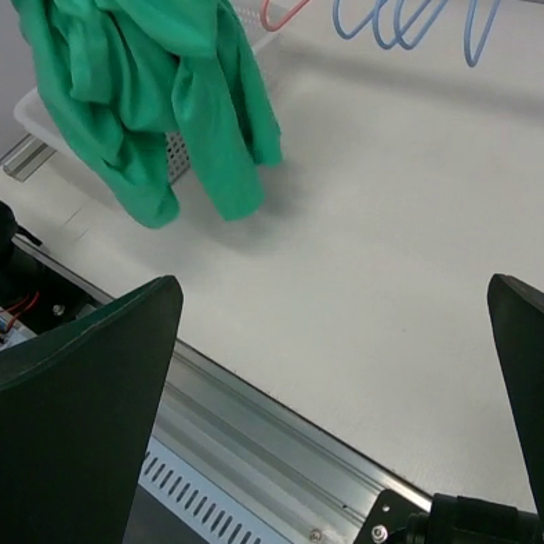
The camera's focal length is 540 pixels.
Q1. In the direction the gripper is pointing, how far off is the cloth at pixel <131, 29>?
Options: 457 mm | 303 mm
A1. 303 mm

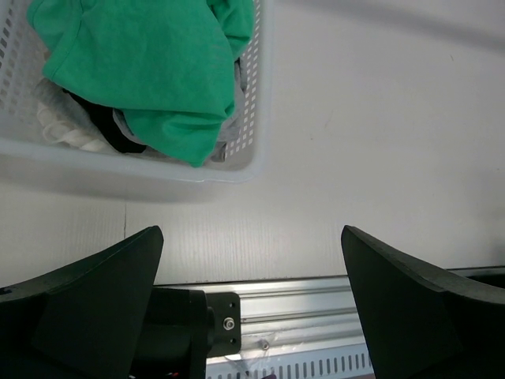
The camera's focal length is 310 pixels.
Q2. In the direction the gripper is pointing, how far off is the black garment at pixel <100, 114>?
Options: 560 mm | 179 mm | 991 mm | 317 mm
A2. 179 mm

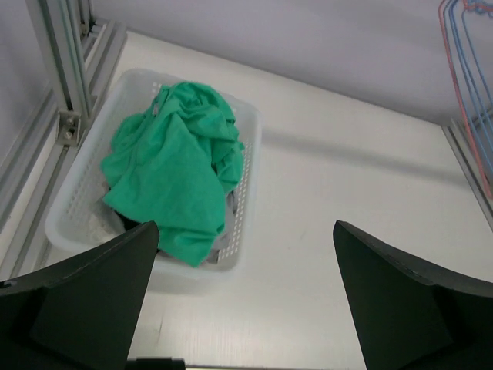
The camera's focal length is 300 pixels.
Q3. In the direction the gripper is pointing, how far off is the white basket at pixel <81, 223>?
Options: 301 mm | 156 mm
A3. 156 mm

